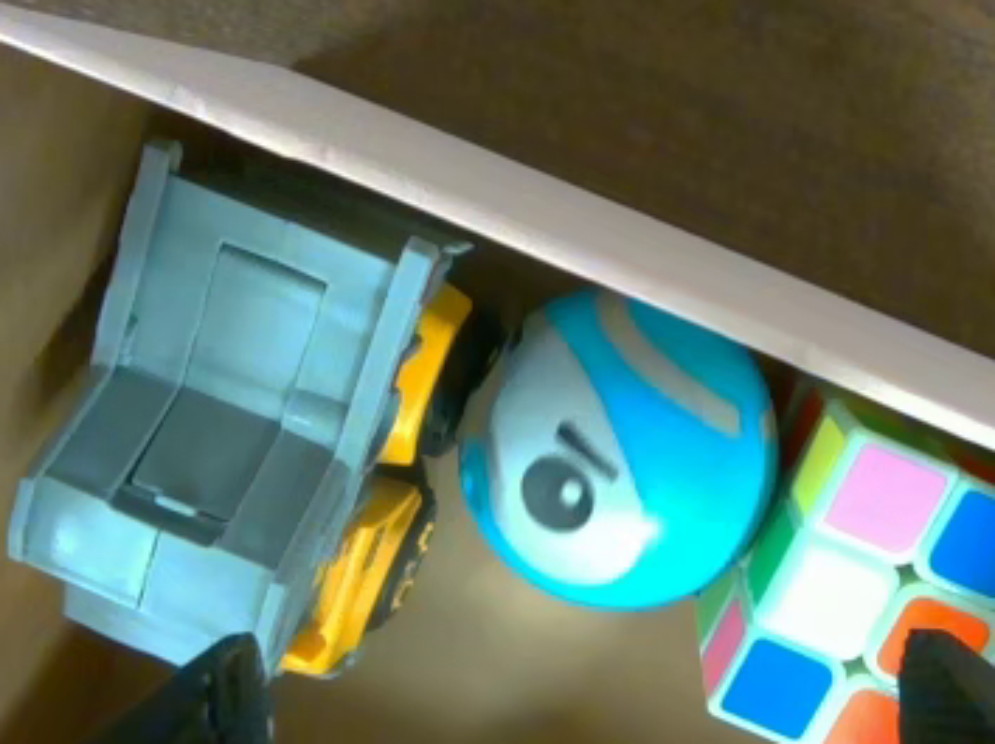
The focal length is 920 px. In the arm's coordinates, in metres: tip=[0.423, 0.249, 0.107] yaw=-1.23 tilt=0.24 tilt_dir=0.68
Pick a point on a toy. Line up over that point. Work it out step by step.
Toy: at (619, 456)
Going straight down, the gripper lands at: (589, 491)
Error right in the picture ≈ 0.005 m
Error up in the picture ≈ 0.006 m
Picture right, in the arm's axes = (cos(yaw), sin(yaw)) = (cos(-1.23), sin(-1.23)) = (0.334, -0.942)
Picture up, in the arm's axes = (-sin(yaw), cos(yaw)) = (0.942, 0.334)
Move = error right × picture right + error up × picture up = 0.005 × (0.334, -0.942) + 0.006 × (0.942, 0.334) = (0.007, -0.003) m
Target = tip + move = (0.423, 0.249) + (0.007, -0.003) = (0.430, 0.246) m
Distance to move = √(0.007² + (-0.003)²) = 0.008 m
Lined up before moving (within 0.02 m)? 0.008 < 0.02, so yes
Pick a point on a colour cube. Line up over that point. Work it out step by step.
Colour cube: at (914, 540)
Going straight down, the gripper lands at: (589, 491)
Error right in the picture ≈ 0.053 m
Error up in the picture ≈ -0.007 m
Picture right, in the arm's axes = (cos(yaw), sin(yaw)) = (cos(-1.23), sin(-1.23)) = (0.334, -0.942)
Picture up, in the arm's axes = (-sin(yaw), cos(yaw)) = (0.942, 0.334)
Move = error right × picture right + error up × picture up = 0.053 × (0.334, -0.942) + (-0.007) × (0.942, 0.334) = (0.011, -0.052) m
Target = tip + move = (0.423, 0.249) + (0.011, -0.052) = (0.434, 0.197) m
Distance to move = √(0.011² + (-0.052)²) = 0.053 m
Lined up before moving (within 0.02 m)? 0.053 ≥ 0.02, so no
